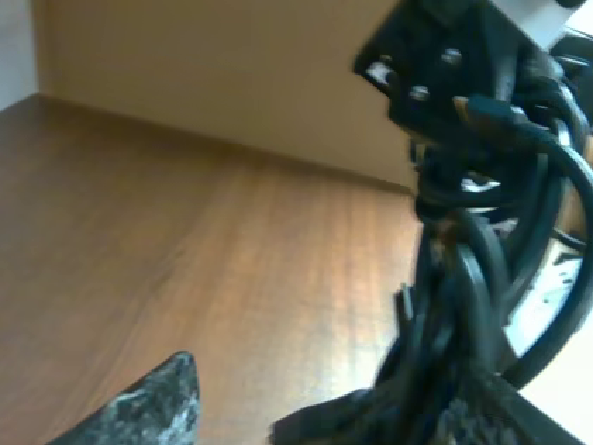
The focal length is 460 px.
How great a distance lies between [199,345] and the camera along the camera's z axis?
53.7 cm

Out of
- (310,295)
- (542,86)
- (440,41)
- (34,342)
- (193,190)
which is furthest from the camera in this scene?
(193,190)

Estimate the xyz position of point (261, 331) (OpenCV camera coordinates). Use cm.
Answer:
(-4.2, 13.5, 57.3)

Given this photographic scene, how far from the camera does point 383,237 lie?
80.4cm

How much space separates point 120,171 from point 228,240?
0.799 feet

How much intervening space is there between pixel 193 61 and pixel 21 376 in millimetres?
635

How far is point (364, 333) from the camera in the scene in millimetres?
605

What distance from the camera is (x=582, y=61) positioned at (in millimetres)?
264

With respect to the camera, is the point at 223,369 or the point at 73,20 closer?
the point at 223,369

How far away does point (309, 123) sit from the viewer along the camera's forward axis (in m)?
0.930

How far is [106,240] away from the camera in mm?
652

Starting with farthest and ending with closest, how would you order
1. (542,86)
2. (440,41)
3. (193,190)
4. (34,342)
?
1. (193,190)
2. (34,342)
3. (440,41)
4. (542,86)

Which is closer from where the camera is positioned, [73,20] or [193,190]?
[193,190]

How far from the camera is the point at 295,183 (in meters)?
0.887

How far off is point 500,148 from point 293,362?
43.9 cm

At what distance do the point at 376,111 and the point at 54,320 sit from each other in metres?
0.653

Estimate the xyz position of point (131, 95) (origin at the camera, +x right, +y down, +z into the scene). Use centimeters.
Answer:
(-33.3, -26.0, 95.4)

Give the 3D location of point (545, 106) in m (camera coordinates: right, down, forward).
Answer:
(0.097, -0.046, 0.170)

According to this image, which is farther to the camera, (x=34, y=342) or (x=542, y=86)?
(x=34, y=342)

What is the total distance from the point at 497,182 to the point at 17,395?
0.477m

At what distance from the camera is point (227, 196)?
80.5 cm

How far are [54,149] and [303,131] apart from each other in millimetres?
451

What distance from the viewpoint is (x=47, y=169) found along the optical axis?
758mm
